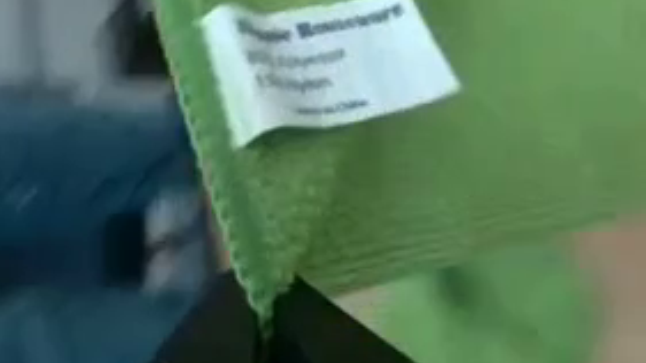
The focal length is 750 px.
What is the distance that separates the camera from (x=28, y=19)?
2307 millimetres

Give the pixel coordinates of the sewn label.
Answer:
(325, 58)

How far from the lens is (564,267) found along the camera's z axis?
334 millimetres

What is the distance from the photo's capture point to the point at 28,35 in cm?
230.6

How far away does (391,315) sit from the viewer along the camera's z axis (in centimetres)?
35.8
